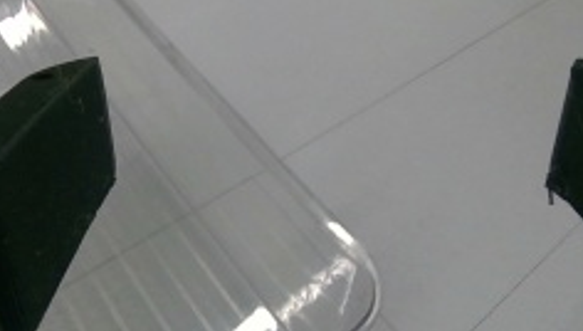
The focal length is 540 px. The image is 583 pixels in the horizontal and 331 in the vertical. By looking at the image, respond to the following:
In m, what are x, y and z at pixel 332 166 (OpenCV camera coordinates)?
(0.016, 0.000, 0.211)

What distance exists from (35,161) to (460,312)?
0.146m

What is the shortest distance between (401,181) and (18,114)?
0.512 ft

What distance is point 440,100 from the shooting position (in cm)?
23.9

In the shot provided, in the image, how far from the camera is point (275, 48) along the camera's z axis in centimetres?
25.1

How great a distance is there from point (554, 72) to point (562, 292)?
0.386 feet

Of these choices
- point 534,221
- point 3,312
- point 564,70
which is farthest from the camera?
point 564,70

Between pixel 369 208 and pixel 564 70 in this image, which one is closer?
pixel 369 208

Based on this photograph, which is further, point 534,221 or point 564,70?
point 564,70

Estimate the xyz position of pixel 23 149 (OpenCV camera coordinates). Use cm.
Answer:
(-3.6, -0.2, 7.3)

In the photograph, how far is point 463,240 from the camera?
0.196 m

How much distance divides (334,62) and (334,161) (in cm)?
5.8

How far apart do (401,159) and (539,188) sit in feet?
0.183

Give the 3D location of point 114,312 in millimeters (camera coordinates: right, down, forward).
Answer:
(-55, 46, 171)

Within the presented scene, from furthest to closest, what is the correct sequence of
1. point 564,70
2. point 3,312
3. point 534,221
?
point 564,70
point 534,221
point 3,312

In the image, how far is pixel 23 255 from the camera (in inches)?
2.90

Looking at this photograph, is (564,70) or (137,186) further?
(564,70)

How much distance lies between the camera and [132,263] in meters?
0.181

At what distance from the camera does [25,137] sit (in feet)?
0.242

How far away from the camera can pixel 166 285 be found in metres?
0.177

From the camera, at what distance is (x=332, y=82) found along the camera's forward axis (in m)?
0.240

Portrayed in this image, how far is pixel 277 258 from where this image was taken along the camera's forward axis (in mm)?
186

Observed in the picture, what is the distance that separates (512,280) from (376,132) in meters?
0.077
